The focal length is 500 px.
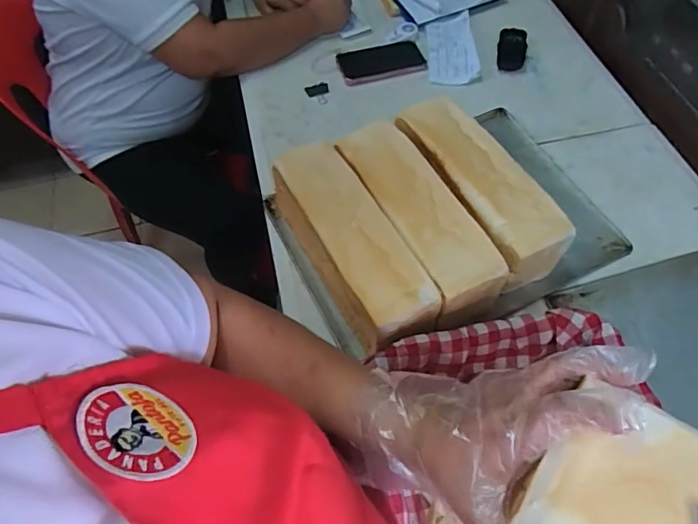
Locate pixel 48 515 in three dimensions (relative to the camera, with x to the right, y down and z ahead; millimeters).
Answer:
(-107, 90, 177)

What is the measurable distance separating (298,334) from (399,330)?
194 mm

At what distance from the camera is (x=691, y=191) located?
76.3 centimetres

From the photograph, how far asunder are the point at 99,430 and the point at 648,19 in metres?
1.116

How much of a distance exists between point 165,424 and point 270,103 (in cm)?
73.0

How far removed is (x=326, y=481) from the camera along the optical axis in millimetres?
271

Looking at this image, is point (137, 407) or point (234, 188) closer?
point (137, 407)

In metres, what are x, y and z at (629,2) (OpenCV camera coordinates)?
(0.529, -0.488, 0.936)

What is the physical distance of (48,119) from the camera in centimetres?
96.7

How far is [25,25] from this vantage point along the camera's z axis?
2.979 feet

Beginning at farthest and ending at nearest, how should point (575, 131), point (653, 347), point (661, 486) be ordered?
point (575, 131), point (653, 347), point (661, 486)

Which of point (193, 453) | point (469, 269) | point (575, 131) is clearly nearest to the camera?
point (193, 453)

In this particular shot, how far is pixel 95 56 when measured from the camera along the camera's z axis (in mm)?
865

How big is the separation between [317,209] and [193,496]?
44.4 cm

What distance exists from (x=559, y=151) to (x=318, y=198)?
17.62 inches

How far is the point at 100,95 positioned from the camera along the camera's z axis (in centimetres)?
92.3

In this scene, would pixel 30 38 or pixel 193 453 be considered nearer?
pixel 193 453

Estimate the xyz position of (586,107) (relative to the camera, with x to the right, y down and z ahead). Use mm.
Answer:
(419, -271, 875)

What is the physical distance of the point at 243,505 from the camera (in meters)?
0.229

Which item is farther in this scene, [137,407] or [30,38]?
[30,38]

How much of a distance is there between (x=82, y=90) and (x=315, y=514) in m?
0.930

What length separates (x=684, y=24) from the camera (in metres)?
0.892

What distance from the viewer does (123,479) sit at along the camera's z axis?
189mm
